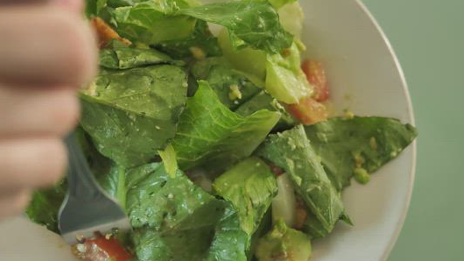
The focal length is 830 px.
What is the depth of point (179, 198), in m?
0.392
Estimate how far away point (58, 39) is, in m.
0.215
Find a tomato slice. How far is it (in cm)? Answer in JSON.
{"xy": [102, 251], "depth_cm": 40.1}
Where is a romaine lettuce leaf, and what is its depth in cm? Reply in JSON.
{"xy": [185, 17], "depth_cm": 40.9}
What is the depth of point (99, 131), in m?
0.393
